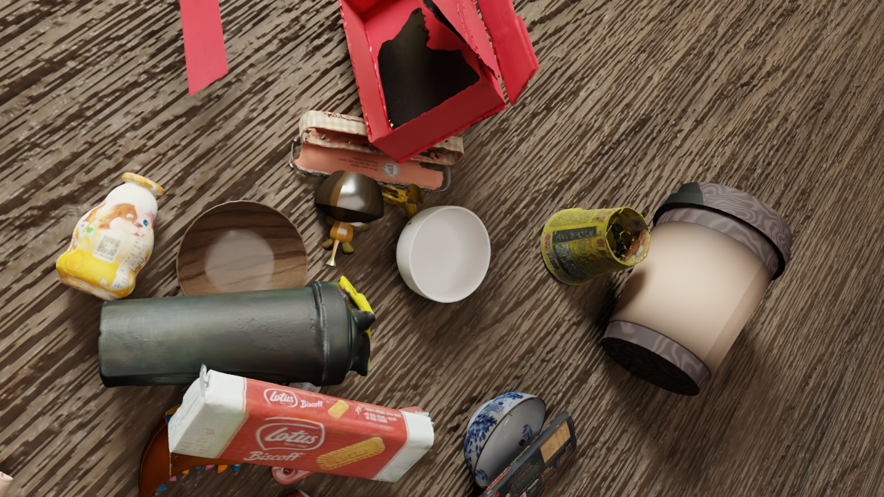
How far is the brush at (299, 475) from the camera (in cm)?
64.4
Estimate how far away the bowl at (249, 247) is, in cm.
60.5
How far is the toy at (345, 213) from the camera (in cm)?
65.2
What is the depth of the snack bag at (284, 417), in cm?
55.7
